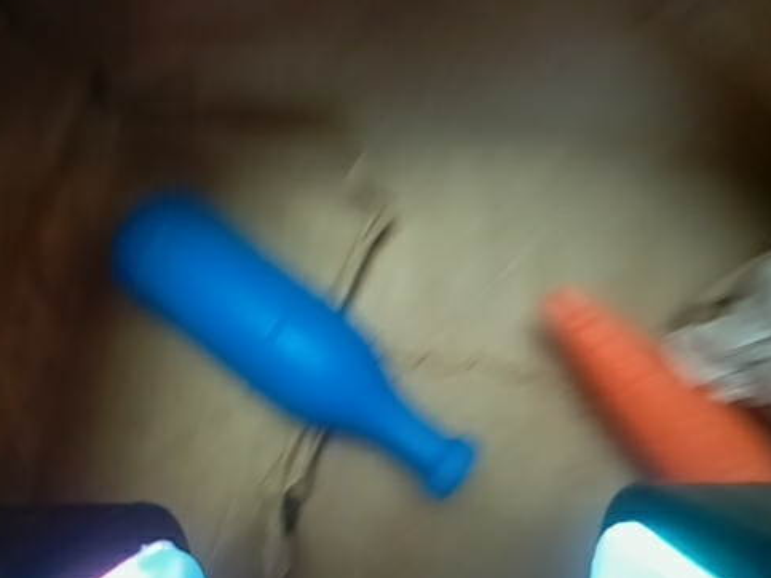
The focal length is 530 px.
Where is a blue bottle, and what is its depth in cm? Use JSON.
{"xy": [281, 345], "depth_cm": 13.8}
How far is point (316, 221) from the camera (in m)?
0.172
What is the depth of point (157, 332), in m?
0.170
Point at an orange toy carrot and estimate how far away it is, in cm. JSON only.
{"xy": [655, 401], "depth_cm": 14.0}
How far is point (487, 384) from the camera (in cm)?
16.8
